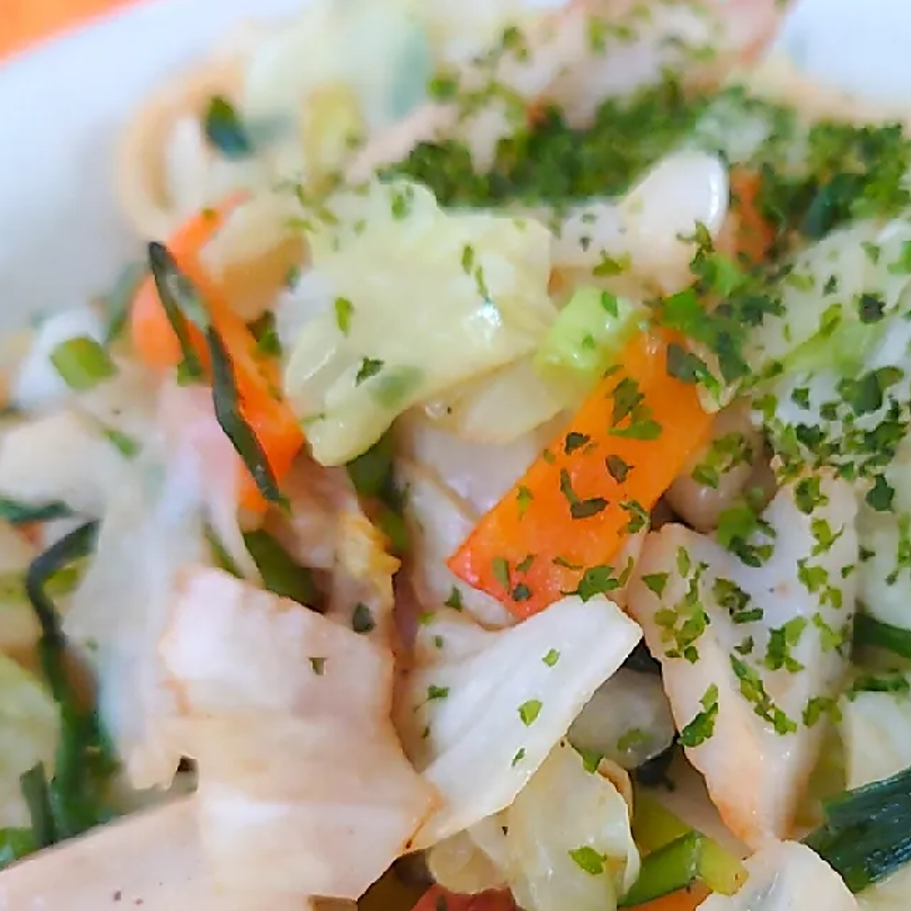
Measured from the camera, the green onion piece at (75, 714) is 24.0 cm away.
